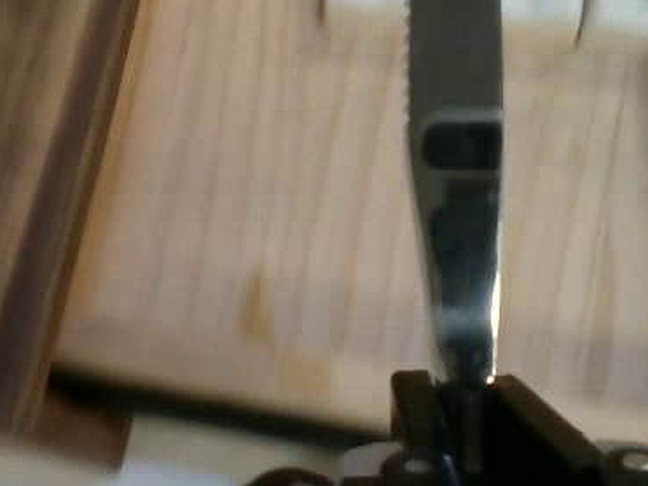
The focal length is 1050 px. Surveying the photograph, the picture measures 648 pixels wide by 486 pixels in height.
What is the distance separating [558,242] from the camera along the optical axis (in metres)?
0.434

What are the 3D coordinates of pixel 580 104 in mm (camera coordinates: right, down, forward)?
(107, -58, 448)

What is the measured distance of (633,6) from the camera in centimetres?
43.6

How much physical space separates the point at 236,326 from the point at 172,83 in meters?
0.112

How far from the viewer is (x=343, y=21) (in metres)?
0.457

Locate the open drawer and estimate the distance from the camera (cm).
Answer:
(241, 233), 44.1 cm

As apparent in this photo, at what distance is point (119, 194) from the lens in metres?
0.446

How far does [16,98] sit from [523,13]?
212 millimetres

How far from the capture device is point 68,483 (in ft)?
1.423

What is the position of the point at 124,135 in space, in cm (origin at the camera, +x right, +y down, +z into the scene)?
(-8.6, -4.7, 45.3)

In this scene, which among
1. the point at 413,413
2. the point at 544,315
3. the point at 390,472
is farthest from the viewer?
the point at 544,315

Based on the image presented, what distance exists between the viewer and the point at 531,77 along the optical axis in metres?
0.452

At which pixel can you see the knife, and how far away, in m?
[458,93], 0.167 m

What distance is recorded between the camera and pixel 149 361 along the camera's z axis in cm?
33.0

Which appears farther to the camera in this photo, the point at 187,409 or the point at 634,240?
the point at 634,240

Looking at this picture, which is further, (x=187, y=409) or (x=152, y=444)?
(x=152, y=444)

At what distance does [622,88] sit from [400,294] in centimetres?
12.7

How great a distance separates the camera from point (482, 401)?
175 mm

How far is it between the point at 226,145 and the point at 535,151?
0.425 ft
